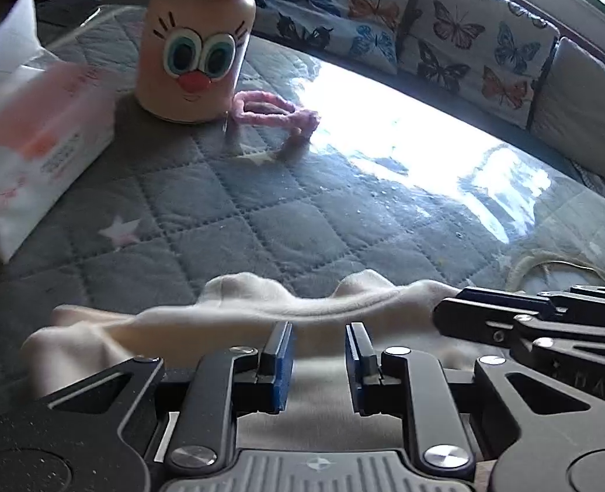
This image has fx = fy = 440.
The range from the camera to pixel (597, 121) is 155.0 centimeters.
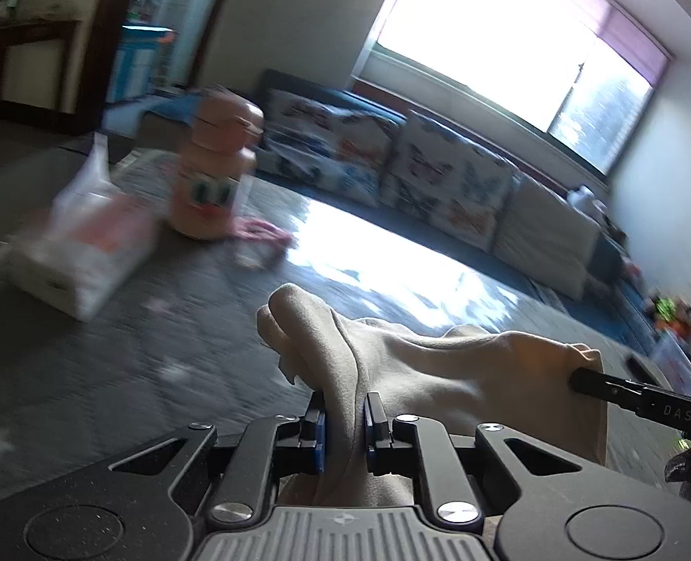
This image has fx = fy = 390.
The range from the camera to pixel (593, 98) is 232.4 centimeters.
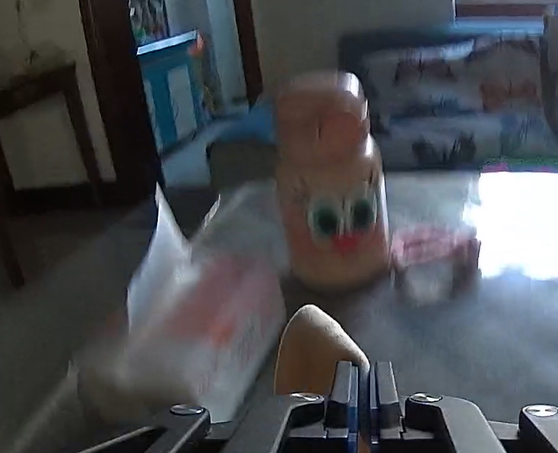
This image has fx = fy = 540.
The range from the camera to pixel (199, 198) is 256.5 centimeters.
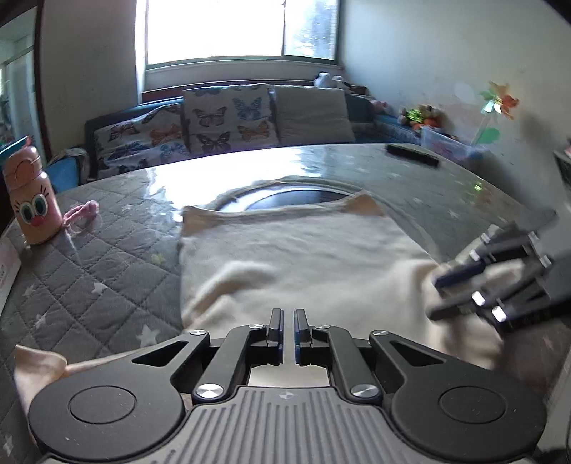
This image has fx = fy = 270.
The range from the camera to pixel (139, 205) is 38.7 centimeters.
